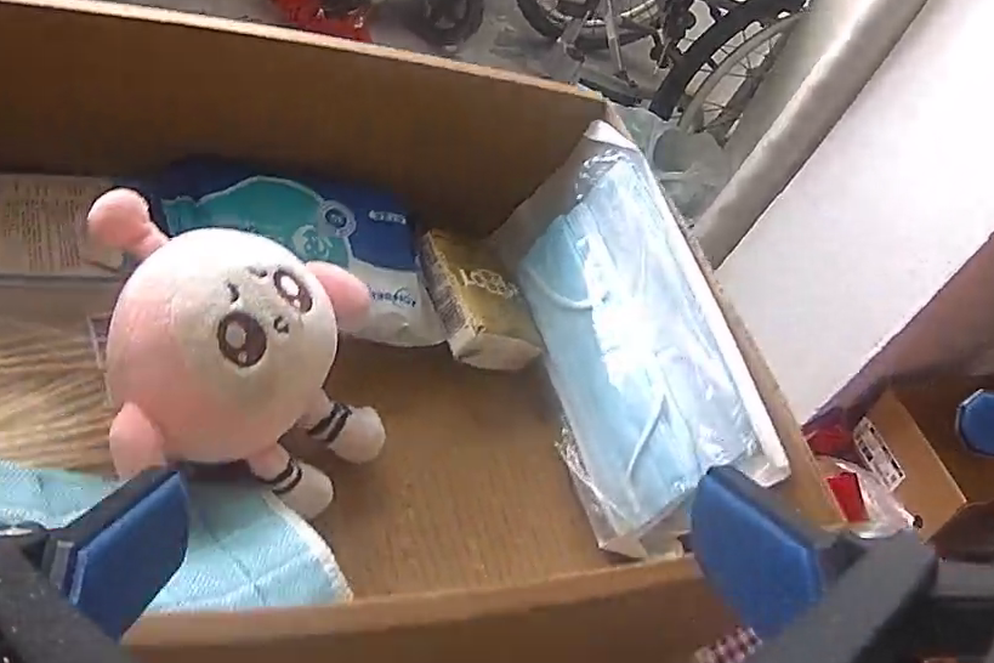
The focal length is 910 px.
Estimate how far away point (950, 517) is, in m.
1.025
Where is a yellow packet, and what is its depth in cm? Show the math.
Position in the image: (482, 294)
Endpoints: (454, 236), (505, 371)
Span in the image = sqrt((505 - 454)^2 + (371 - 236)^2) = 144 px
True span: about 7.8 cm
Distance from the camera = focal length * true span / span in the image = 910 * 7.8 / 144 = 49.3 cm
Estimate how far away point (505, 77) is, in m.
0.474
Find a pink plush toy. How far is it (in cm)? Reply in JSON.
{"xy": [221, 345], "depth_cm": 32.0}
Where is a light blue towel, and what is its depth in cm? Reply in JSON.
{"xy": [239, 551], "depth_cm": 31.0}
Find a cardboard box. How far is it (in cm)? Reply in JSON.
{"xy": [239, 74], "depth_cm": 42.1}
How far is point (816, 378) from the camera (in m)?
1.172
